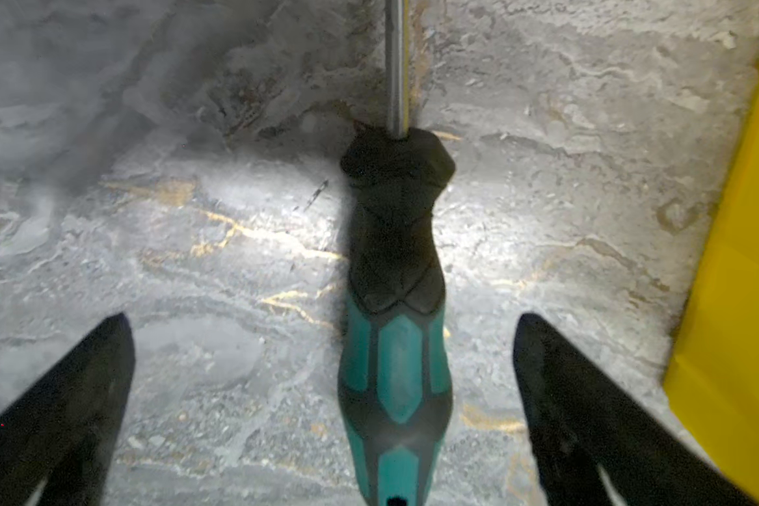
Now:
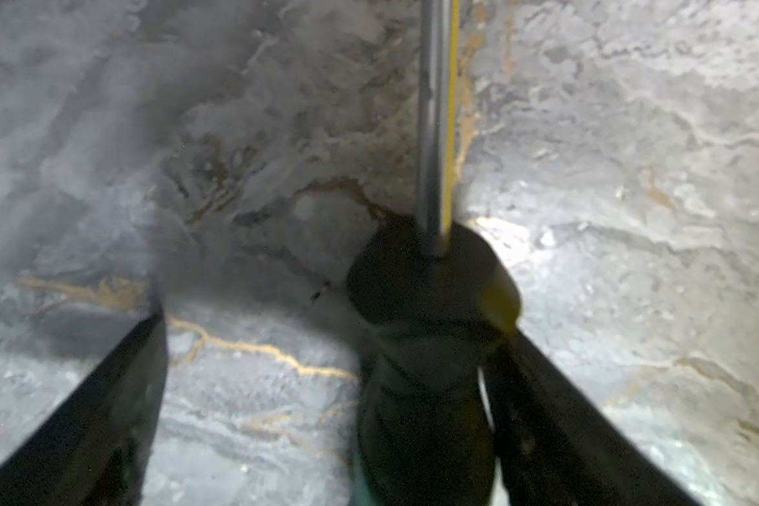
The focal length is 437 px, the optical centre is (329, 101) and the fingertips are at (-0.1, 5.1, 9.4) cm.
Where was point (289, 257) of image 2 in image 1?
[298, 162]
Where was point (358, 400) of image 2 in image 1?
[348, 276]
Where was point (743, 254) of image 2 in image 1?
[616, 157]
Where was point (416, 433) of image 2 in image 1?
[389, 258]
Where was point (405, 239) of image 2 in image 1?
[378, 133]
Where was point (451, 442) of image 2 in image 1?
[415, 257]
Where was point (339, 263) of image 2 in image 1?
[333, 165]
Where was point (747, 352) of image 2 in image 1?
[628, 234]
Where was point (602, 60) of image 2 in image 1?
[508, 15]
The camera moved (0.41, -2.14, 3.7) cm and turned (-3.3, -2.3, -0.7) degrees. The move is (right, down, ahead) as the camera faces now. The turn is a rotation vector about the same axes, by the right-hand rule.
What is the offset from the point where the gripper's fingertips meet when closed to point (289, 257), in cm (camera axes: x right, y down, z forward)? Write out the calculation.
Match in image 1: (298, 162)
Lens distortion: small
With the camera's turn undone = (298, 162) rotated by (3.3, 2.3, 0.7) degrees = (315, 136)
Shift in y = 136 - 257 = -121 px
Pixels from centre = 136 - 101 = 35 px
Depth = (focal length * move down - pixels from centre * move ahead) / shift = (437 * (-2.14) - 35 * 3.7) / (-121) = (-935.18 - 129.5) / (-121) = -1064.68 / (-121) = 8.8 cm
Right of the camera ≈ -0.8 cm
Down from the camera ≈ 2.9 cm
From the fingertips = (right, down, depth) - fingertips = (-0.8, 2.9, 8.8) - (-0.1, 5.1, 9.4) = (-0.7, -2.2, -0.6) cm
Would closing now pinch that exact spot? no
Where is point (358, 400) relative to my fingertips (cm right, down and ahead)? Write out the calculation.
Match in image 1: (348, 276)
Lens distortion: small
With the camera's turn undone = (348, 276) rotated by (3.3, 2.3, 0.7) degrees = (363, 248)
Shift in y = 248 - 400 = -152 px
Pixels from centre = 248 - 101 = 147 px
Depth = (focal length * move down - pixels from centre * move ahead) / shift = (437 * (-2.14) - 147 * 3.7) / (-152) = (-935.18 - 543.9) / (-152) = -1479.08 / (-152) = 9.7 cm
Right of the camera ≈ 0.6 cm
Down from the camera ≈ 6.2 cm
From the fingertips = (right, down, depth) - fingertips = (0.6, 6.2, 9.7) - (-0.1, 5.1, 9.4) = (0.7, 1.1, 0.3) cm
Would closing now pinch that exact spot? maybe
